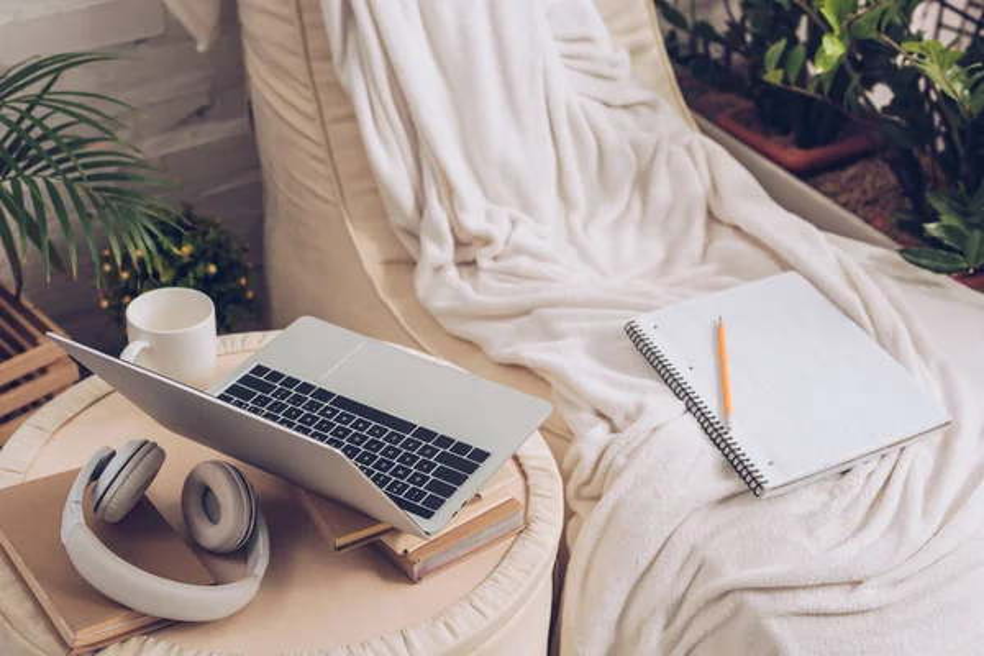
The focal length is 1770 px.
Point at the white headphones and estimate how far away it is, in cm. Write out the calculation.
Location: (204, 520)
Edge pixels: (69, 497), (266, 568)
Span in pixels = √((266 - 69)² + (568 - 497)²) = 209 px
Physical span ≈ 15.5 cm
Distance = focal length × physical span / span in pixels = 1770 × 15.5 / 209 = 131.3 cm
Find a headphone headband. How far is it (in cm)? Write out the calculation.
Location: (145, 581)
Edge pixels: (61, 528), (248, 602)
Span in pixels = √((248 - 61)² + (602 - 528)²) = 201 px
Physical span ≈ 14.4 cm
Distance = focal length × physical span / span in pixels = 1770 × 14.4 / 201 = 126.8 cm
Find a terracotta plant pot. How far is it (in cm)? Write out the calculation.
Location: (792, 153)
Edge pixels: (714, 120), (870, 151)
Span in pixels = √((870 - 714)² + (151 - 120)²) = 159 px
Physical span ≈ 20.0 cm
Distance = focal length × physical span / span in pixels = 1770 × 20.0 / 159 = 222.6 cm
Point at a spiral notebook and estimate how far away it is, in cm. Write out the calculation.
Location: (786, 381)
Edge pixels: (632, 322), (927, 433)
Span in pixels = √((927 - 632)² + (433 - 322)²) = 315 px
Physical span ≈ 28.8 cm
Distance = focal length × physical span / span in pixels = 1770 × 28.8 / 315 = 161.8 cm
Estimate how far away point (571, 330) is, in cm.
169.4
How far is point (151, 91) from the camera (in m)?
1.966
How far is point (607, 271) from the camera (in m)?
1.801
